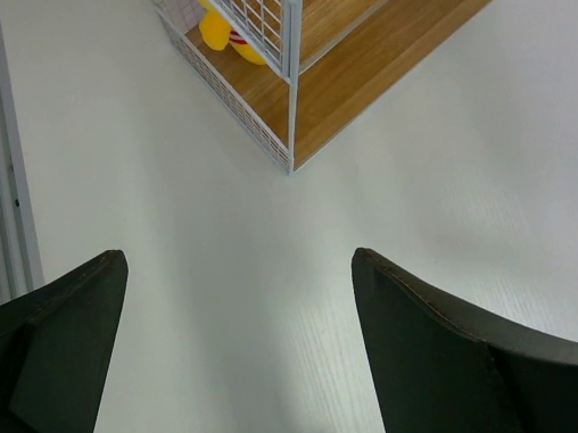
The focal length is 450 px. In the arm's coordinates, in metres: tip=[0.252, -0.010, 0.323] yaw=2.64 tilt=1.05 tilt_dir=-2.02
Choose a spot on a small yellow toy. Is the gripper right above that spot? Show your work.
Small yellow toy: at (217, 33)
Where the gripper would land: (274, 277)
Offset right in the image: about -0.043 m
Offset up in the image: about 0.215 m
Image right, in the arm's axes = (cos(yaw), sin(yaw)) = (cos(2.64), sin(2.64)) = (-0.877, 0.481)
Image up, in the arm's axes = (-sin(yaw), cos(yaw)) = (-0.481, -0.877)
Move = offset right * image right + offset up * image up = -0.043 * (-0.877, 0.481) + 0.215 * (-0.481, -0.877) = (-0.066, -0.209) m
New position = tip + move = (0.252, -0.010) + (-0.066, -0.209) = (0.186, -0.219) m
Length of the move = sqrt((-0.066)^2 + (-0.209)^2) = 0.219 m
Lined up (within 0.02 m)? 0.219 >= 0.02, so no
